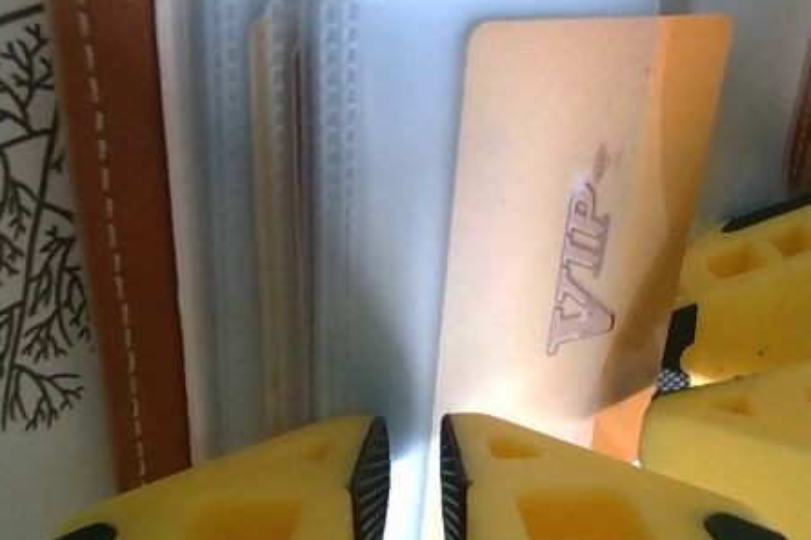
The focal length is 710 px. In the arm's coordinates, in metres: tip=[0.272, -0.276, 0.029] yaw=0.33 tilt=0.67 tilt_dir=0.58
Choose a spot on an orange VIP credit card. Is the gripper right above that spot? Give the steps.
Orange VIP credit card: at (571, 240)
Where the gripper would land: (401, 438)
Offset right in the image ≈ 0.029 m
Offset up in the image ≈ 0.022 m
Image right, in the arm's axes = (cos(yaw), sin(yaw)) = (cos(0.33), sin(0.33)) = (0.946, 0.324)
Image up, in the arm's axes = (-sin(yaw), cos(yaw)) = (-0.324, 0.946)
Move = offset right × image right + offset up × image up = 0.029 × (0.946, 0.324) + 0.022 × (-0.324, 0.946) = (0.020, 0.030) m
New position = tip + move = (0.272, -0.276) + (0.020, 0.030) = (0.292, -0.246) m
Distance to move = √(0.020² + 0.030²) = 0.036 m
Lined up (within 0.02 m)? 0.036 ≥ 0.02, so no
